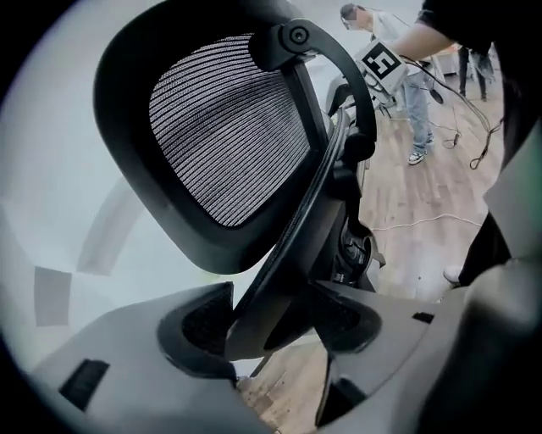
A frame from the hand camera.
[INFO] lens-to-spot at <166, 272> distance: 23.2 inches.
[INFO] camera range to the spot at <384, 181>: 41.4 inches.
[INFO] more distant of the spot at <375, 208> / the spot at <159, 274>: The spot at <375, 208>.
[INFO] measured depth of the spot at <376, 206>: 39.6 inches.
